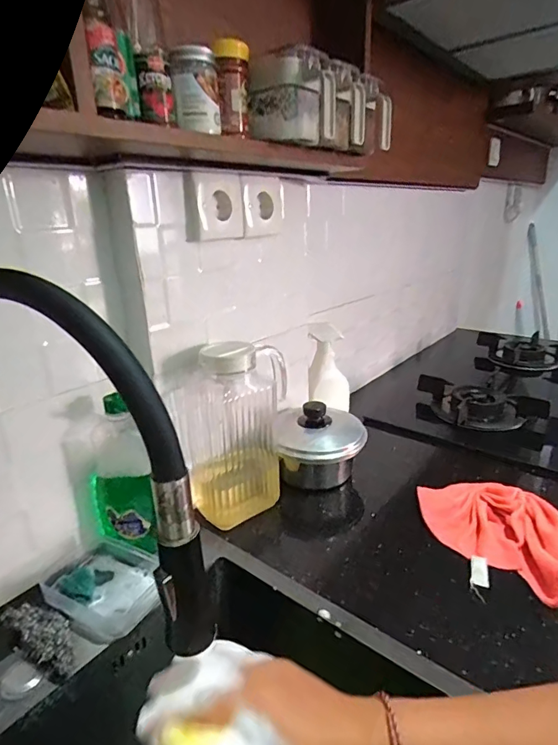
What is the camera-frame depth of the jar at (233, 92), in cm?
50.0
